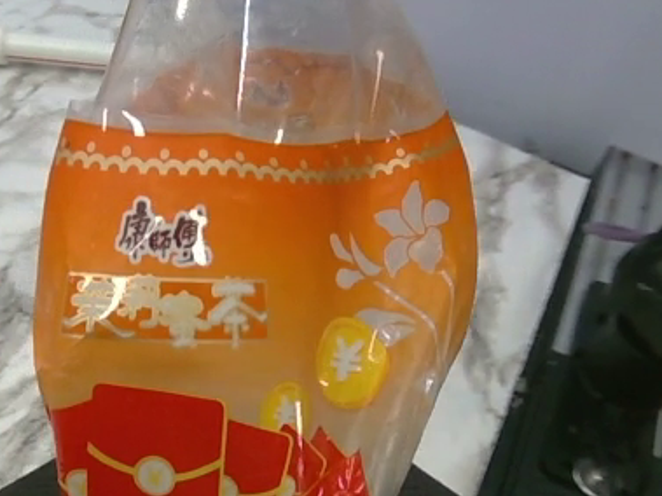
Of point (310,308) and point (620,460), the lower depth value goes to point (310,308).
The estimated depth of point (629,329) from the camera is 45.1 cm.
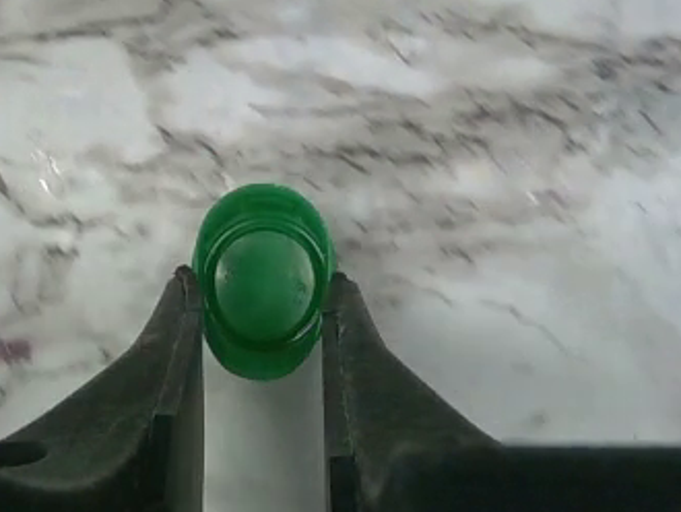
Of point (609,129) and point (240,244), the lower depth value goes to point (240,244).
The estimated depth of point (81,413) from the camera is 8.8 cm.
